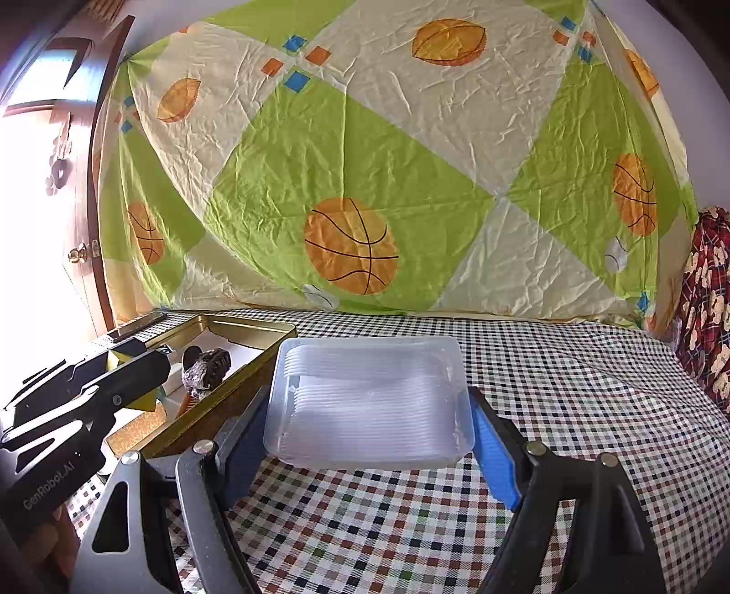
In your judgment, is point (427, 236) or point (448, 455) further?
point (427, 236)

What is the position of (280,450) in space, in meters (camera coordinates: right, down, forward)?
(-0.032, 0.050, 0.092)

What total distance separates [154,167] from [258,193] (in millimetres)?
343

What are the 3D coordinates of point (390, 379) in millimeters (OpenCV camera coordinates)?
(9, 26, 111)

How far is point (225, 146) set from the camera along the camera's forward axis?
0.403 m

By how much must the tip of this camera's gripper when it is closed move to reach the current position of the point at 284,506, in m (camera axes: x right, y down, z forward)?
(-0.060, 0.099, 0.028)

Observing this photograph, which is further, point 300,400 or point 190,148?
point 190,148

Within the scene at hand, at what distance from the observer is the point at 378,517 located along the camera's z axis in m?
0.153

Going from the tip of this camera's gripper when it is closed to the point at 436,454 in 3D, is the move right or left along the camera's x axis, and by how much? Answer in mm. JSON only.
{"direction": "right", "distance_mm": 24}

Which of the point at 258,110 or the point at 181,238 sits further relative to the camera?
the point at 181,238

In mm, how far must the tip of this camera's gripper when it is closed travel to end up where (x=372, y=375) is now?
21

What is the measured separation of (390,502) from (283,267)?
1.367 ft

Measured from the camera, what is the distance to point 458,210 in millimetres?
391

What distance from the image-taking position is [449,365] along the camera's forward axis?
11.1 centimetres

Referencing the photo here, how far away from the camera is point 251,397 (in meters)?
0.254

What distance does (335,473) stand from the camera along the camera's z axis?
19.1 cm

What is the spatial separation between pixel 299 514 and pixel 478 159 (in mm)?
479

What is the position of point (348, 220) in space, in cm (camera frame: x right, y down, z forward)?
(-3.1, -14.8, 42.5)

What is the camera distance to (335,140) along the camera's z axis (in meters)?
0.381

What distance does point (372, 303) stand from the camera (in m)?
0.477

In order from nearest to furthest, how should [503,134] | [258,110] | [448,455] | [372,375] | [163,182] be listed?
1. [448,455]
2. [372,375]
3. [503,134]
4. [258,110]
5. [163,182]

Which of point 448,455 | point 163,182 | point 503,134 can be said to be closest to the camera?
point 448,455

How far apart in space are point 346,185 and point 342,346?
0.359m

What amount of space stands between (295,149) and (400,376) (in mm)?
431

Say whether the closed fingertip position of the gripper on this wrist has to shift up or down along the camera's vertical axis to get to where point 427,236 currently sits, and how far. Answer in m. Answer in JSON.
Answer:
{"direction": "up", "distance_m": 0.157}

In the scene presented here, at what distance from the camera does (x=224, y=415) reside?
21.5cm

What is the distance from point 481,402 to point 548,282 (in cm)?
40.6
